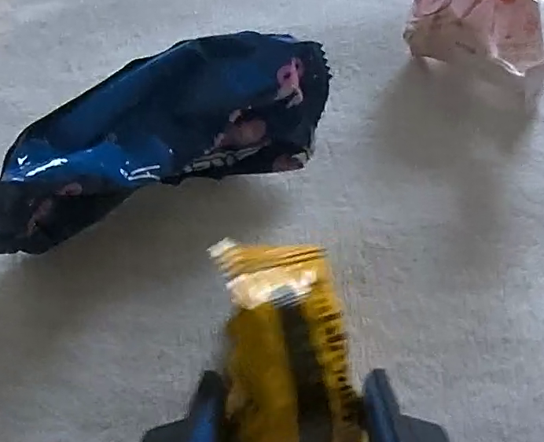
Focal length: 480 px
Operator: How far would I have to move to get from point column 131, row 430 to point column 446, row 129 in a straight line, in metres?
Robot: 0.160 metres
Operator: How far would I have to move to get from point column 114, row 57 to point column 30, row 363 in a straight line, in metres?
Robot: 0.130 metres
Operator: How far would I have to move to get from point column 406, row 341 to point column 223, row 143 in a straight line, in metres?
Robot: 0.087 metres
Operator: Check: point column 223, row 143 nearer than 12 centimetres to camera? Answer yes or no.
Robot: No
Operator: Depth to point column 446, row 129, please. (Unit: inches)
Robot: 7.3 inches
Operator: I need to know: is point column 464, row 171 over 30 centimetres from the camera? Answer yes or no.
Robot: No
